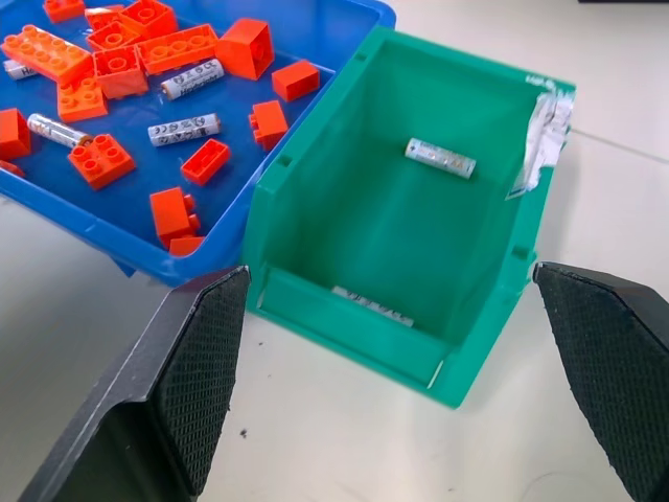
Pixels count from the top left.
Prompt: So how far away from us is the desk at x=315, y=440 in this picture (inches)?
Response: I'd say 8 inches.

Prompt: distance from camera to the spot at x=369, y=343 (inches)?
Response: Roughly 8 inches from the viewpoint.

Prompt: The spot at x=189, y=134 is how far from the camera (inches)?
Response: 11 inches from the camera.

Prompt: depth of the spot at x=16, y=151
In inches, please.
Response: Somewhere near 10 inches.

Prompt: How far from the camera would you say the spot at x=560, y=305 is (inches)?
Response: Roughly 4 inches from the viewpoint.

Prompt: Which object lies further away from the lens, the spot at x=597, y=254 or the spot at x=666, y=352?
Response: The spot at x=597, y=254 is deeper.

